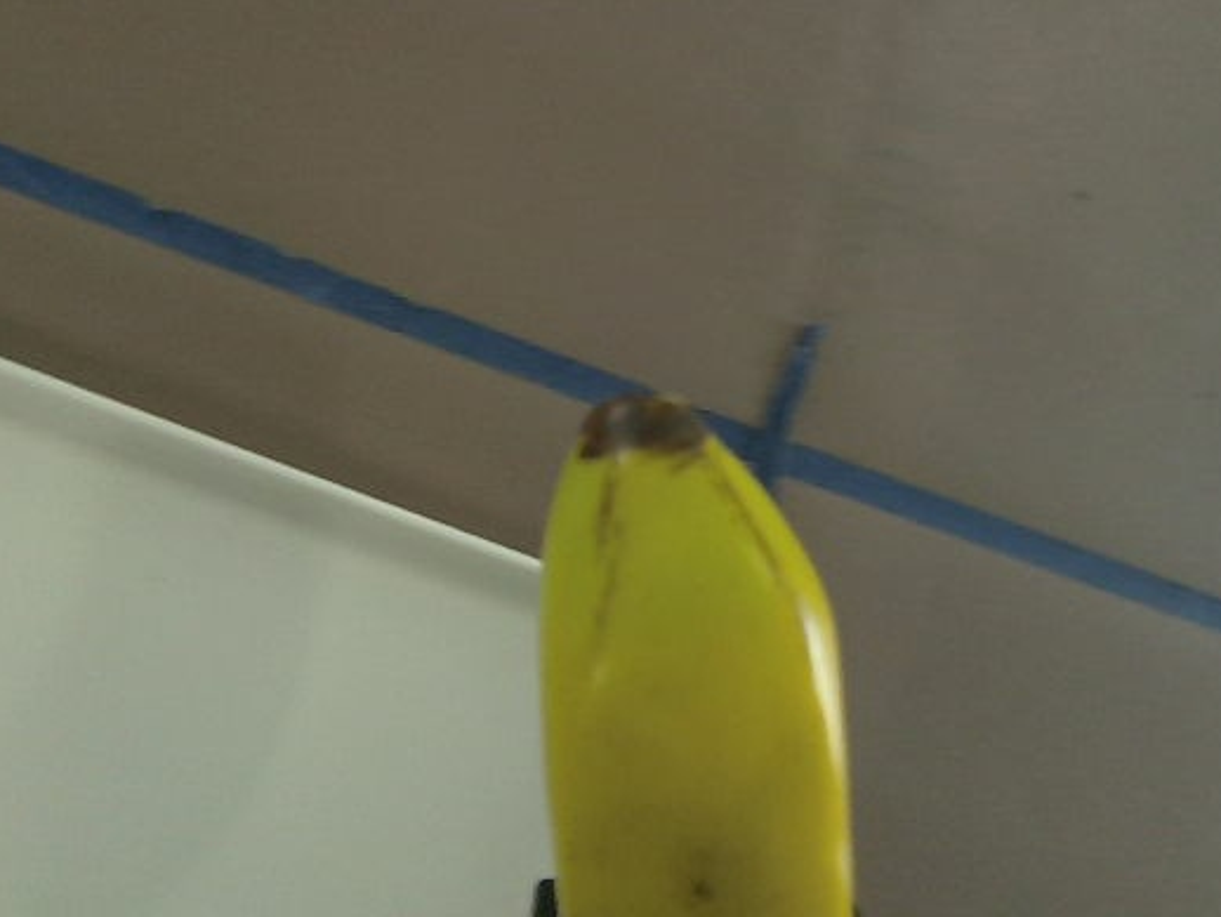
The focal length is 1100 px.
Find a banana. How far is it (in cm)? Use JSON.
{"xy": [691, 658], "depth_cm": 12.6}
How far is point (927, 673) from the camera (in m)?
0.308
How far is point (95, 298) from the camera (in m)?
0.260
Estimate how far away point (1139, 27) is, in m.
0.352
